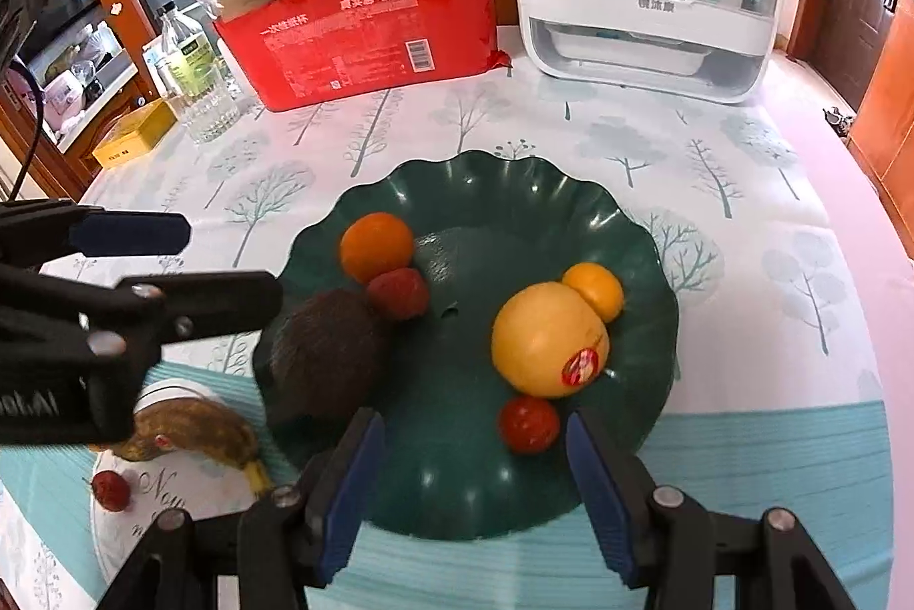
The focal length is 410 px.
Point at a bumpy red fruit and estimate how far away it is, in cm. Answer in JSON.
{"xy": [397, 294], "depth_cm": 21.1}
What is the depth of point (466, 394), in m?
0.210
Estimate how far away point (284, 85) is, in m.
0.373
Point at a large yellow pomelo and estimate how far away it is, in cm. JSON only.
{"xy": [549, 340], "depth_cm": 17.5}
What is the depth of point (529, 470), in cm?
17.9
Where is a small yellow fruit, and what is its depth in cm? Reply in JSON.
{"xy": [601, 288], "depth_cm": 20.1}
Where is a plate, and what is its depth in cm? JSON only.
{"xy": [493, 225], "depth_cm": 26.3}
